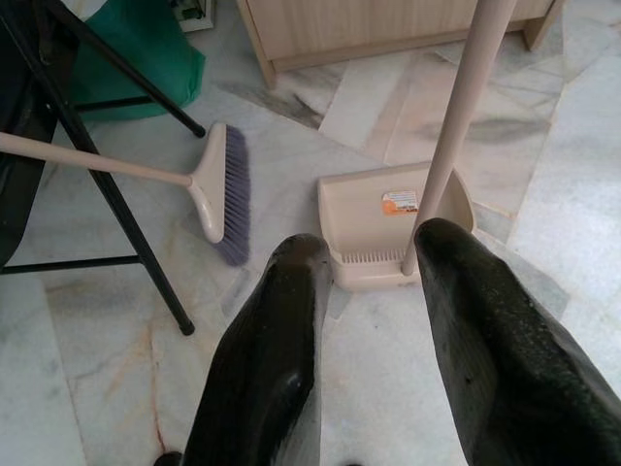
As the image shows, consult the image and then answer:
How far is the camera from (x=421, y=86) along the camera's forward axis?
80.4cm

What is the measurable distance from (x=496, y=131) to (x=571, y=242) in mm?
241

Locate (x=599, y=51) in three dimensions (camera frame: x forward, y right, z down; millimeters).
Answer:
(776, 567, -346)

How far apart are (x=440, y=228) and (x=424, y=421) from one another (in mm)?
601

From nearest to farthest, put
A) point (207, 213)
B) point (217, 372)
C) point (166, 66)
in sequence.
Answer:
1. point (217, 372)
2. point (207, 213)
3. point (166, 66)

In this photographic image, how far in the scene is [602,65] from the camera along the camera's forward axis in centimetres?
76.6

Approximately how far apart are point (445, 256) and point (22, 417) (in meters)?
0.88

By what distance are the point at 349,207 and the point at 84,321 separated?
1.780 ft

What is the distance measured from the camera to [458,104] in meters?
0.24

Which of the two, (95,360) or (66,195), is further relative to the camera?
(66,195)

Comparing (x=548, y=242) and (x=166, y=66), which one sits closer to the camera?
(x=548, y=242)

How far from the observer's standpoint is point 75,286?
0.76 m

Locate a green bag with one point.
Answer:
[137, 63]

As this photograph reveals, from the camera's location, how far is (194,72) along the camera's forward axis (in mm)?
861

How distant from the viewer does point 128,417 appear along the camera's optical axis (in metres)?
0.66

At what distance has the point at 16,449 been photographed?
670mm

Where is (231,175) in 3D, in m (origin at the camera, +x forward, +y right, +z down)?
(0.723, -0.150, -0.096)

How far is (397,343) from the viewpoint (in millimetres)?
639
